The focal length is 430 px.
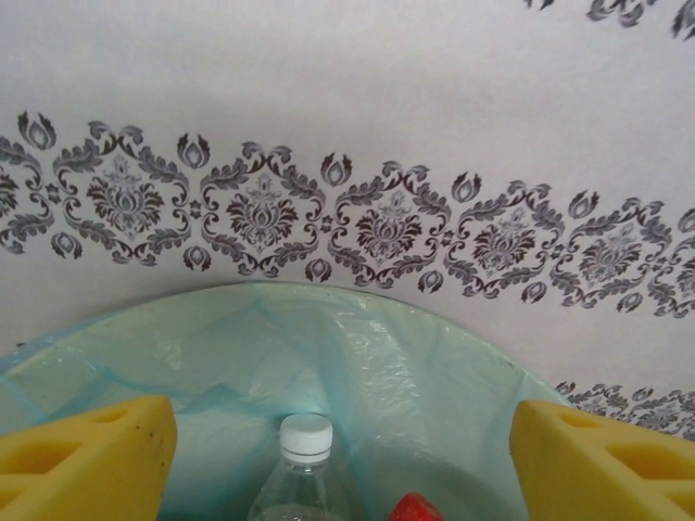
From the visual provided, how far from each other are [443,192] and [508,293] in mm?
77

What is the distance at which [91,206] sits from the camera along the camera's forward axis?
0.188 m

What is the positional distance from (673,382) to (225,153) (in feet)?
1.058

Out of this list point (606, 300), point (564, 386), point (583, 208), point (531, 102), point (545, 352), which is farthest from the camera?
point (564, 386)

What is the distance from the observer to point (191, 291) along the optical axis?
22.1cm

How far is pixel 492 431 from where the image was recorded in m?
0.205

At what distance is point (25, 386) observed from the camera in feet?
0.512

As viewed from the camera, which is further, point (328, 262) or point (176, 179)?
point (328, 262)

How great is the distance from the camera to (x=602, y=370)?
0.277 m

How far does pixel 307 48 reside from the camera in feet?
0.508

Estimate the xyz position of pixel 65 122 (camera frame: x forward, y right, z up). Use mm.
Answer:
(165, -107, 55)

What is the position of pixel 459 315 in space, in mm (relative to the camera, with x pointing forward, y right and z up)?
(241, 68, -29)

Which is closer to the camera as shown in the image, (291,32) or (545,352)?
(291,32)

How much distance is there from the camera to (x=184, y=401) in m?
0.214

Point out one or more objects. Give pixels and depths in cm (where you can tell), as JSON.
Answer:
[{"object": "red cap", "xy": [418, 508]}, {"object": "white-capped clear bottle", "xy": [304, 450]}, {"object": "liner", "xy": [358, 347], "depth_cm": 22.4}]

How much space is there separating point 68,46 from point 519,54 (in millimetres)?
164

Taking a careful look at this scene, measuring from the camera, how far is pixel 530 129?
0.178m

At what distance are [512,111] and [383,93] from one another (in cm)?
5.3
